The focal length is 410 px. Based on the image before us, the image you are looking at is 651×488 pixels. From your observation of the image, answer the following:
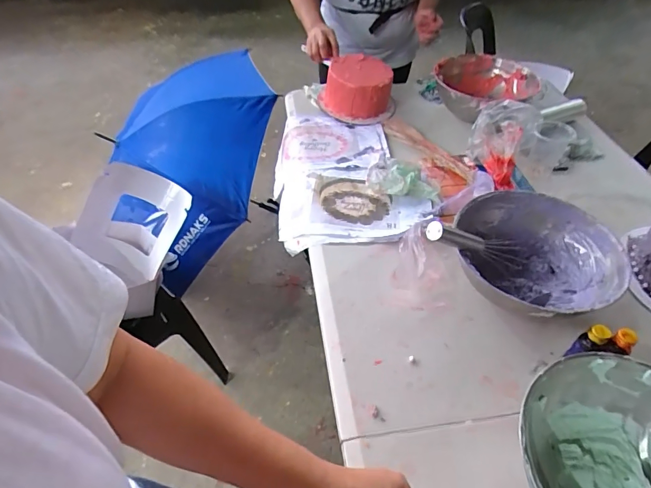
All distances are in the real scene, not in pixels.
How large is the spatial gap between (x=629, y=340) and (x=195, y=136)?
1188 mm

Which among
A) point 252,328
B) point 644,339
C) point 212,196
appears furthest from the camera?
point 252,328

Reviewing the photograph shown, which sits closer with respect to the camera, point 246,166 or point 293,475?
point 293,475

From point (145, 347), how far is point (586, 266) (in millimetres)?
664

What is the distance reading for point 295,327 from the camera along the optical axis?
1.48 metres

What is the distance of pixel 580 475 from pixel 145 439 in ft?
1.54

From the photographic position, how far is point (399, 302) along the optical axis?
0.64m

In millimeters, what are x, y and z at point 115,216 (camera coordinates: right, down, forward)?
(-535, -69, 1050)

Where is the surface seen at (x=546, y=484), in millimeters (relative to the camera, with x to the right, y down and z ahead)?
(256, 278, 477)

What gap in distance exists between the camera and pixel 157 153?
1.21 m

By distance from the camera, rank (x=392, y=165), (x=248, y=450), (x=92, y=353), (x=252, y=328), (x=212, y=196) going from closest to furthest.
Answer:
1. (x=92, y=353)
2. (x=248, y=450)
3. (x=392, y=165)
4. (x=212, y=196)
5. (x=252, y=328)

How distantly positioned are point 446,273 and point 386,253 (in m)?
0.11

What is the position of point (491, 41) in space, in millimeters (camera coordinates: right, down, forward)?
(578, -707, 1435)

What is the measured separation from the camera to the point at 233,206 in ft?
3.79

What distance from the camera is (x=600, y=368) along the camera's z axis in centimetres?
50.0

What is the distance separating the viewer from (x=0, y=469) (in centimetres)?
16.2

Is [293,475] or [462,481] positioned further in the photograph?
[462,481]

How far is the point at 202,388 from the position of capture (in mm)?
343

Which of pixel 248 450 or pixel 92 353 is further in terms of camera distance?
pixel 248 450

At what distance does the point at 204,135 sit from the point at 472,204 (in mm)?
889

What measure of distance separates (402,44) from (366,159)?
622 mm

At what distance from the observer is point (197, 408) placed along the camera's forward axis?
0.34 meters

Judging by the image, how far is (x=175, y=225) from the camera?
105.3cm
